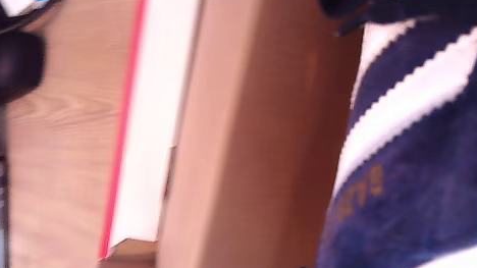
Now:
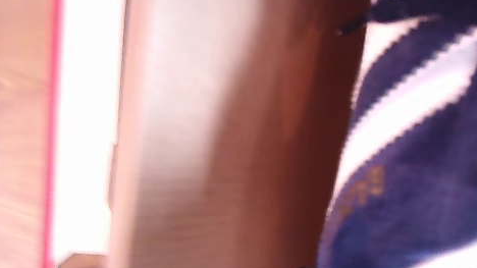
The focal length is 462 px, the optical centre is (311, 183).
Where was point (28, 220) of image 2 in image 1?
[83, 225]
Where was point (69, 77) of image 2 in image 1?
[134, 111]
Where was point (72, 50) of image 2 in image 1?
[138, 89]
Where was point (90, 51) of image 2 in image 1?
[152, 90]
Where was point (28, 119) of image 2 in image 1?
[90, 139]
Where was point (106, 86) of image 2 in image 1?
[163, 119]
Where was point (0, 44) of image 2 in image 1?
[69, 72]
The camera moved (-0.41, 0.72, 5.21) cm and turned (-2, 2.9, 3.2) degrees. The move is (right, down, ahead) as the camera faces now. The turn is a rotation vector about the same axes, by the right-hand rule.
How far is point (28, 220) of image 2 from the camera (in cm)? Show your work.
In image 1: (83, 225)
Lens distortion: small
Without the rotation = (83, 225) rotated by (2, -2.9, -3.2) degrees = (56, 223)
Disparity in x = 56 - 28 = 28 px
Pixels from centre = 56 - 311 = -255 px
Depth = (focal length * move right - pixels from centre * move ahead) / disparity = (462 * (-0.41) - (-255) * 5.21) / 28 = (-189.42 - (-1328.55)) / 28 = 1139.13 / 28 = 40.7 cm
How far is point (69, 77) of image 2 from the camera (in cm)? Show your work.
In image 1: (134, 111)
Lens distortion: small
Without the rotation = (134, 111) rotated by (2, -2.9, -3.2) degrees = (101, 104)
Disparity in x = 101 - 69 = 32 px
Pixels from centre = 101 - 311 = -210 px
Depth = (focal length * move right - pixels from centre * move ahead) / disparity = (462 * (-0.41) - (-210) * 5.21) / 32 = (-189.42 - (-1094.1)) / 32 = 904.68 / 32 = 28.3 cm
